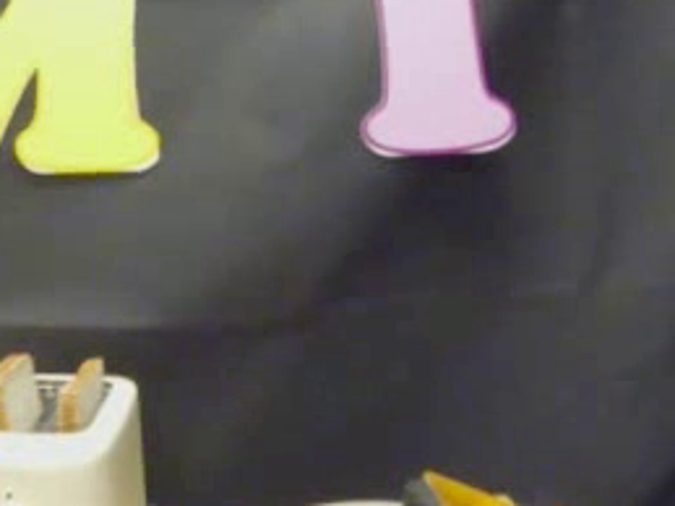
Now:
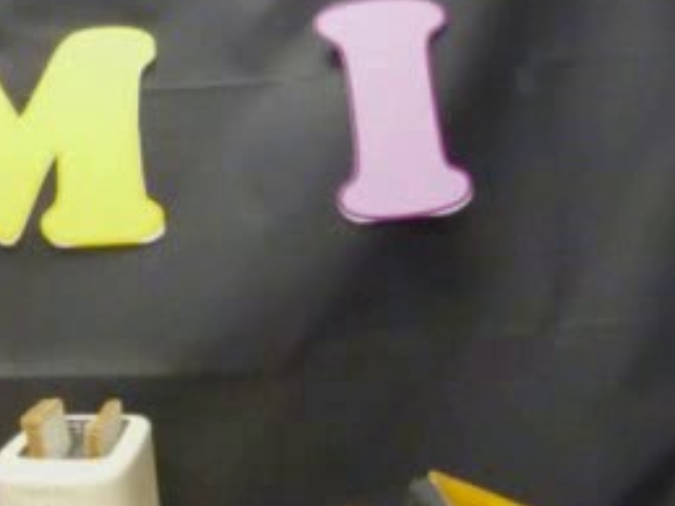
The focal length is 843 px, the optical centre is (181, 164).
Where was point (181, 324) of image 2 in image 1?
[175, 269]
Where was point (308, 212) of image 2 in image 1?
[326, 143]
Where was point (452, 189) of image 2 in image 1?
[492, 123]
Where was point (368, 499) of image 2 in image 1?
[384, 485]
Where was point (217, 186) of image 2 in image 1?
[221, 109]
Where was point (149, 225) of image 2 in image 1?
[142, 151]
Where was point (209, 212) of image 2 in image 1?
[211, 139]
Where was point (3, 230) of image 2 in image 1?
out of view
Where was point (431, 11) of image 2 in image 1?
out of view
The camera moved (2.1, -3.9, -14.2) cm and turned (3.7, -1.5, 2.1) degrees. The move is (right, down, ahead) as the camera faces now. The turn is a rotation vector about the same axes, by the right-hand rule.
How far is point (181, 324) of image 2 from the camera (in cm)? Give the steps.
In image 1: (175, 269)
Lens distortion: too large to triangulate
Depth ~ 100.0 cm
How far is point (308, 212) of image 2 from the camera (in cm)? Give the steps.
In image 1: (326, 143)
Lens distortion: too large to triangulate
Depth ~ 101.2 cm
